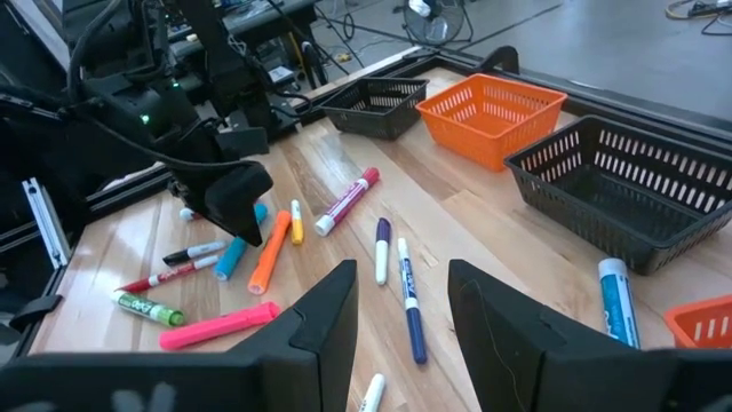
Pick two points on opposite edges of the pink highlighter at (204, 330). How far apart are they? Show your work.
True size: about 12.0 cm
Edges: (159, 344), (279, 309)
Size in the image = sqrt((279 - 159)^2 + (344 - 309)^2) = 125 px
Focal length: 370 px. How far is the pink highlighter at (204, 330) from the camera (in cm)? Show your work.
Distance = focal length * true size / size in the image = 370 * 12.0 / 125 = 35.5 cm
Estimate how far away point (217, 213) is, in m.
0.36
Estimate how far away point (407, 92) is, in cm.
60.9
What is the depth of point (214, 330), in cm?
35.3
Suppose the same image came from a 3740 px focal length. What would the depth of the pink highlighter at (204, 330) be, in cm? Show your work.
Distance = focal length * true size / size in the image = 3740 * 12.0 / 125 = 359.0 cm
